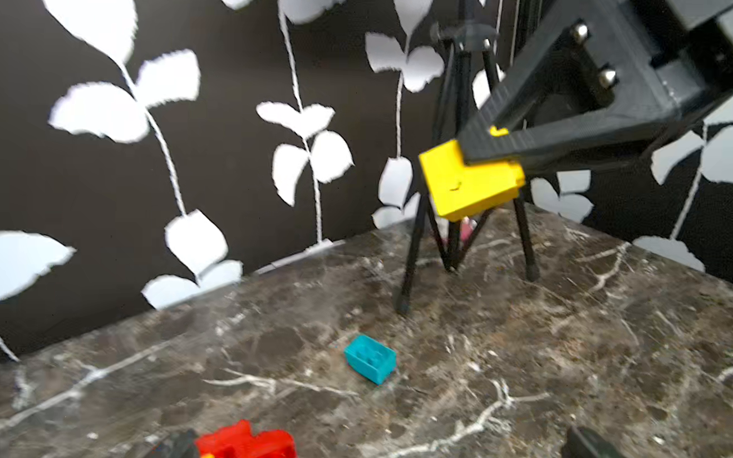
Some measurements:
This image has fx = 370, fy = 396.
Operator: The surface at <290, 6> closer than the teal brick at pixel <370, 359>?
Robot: no
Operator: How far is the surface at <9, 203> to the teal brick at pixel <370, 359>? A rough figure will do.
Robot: About 0.44 m.
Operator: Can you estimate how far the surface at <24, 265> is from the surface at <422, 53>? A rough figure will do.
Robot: Straight line: 0.64 m.
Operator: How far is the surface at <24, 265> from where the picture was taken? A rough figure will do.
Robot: Close to 0.46 m.
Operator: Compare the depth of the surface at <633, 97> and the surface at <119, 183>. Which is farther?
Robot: The surface at <119, 183>, I'd say.
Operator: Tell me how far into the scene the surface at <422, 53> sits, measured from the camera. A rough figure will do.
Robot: Its depth is about 0.65 m.
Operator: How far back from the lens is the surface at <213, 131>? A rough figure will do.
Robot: Roughly 0.52 m from the viewpoint.
